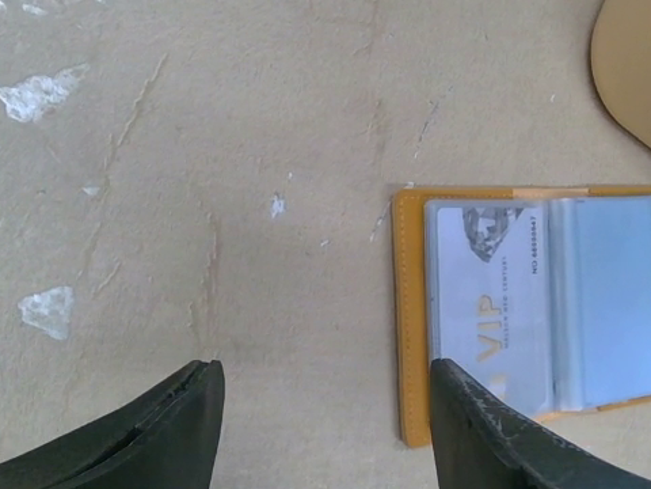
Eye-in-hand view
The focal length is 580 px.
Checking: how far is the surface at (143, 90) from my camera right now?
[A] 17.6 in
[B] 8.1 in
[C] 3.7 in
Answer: B
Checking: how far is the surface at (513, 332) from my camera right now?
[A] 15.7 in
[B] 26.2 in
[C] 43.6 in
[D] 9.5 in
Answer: D
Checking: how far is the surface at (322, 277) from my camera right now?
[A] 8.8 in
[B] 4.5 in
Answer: A
